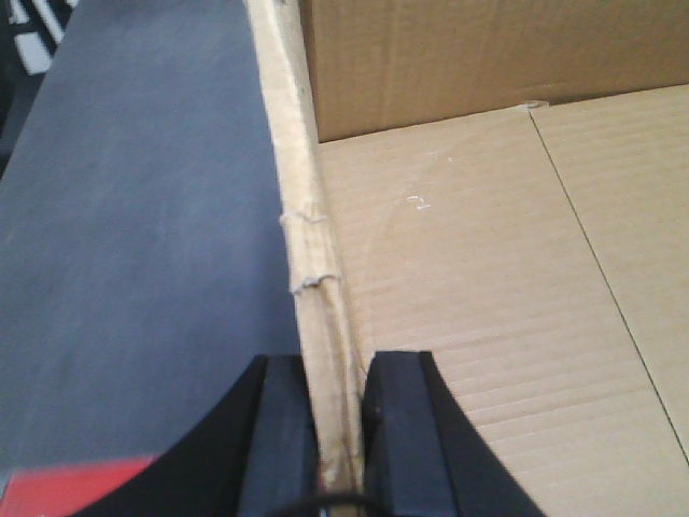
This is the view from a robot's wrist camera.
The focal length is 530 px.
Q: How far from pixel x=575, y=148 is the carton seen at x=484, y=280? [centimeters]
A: Estimated: 11.0 cm.
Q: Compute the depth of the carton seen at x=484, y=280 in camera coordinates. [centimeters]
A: I'd estimate 29.9 cm.
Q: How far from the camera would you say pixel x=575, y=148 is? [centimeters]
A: Around 33.6 cm.
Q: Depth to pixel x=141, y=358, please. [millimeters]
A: The depth is 498 mm.
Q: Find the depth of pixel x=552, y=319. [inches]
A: I'd say 11.4 in.
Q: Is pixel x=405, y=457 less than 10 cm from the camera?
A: Yes
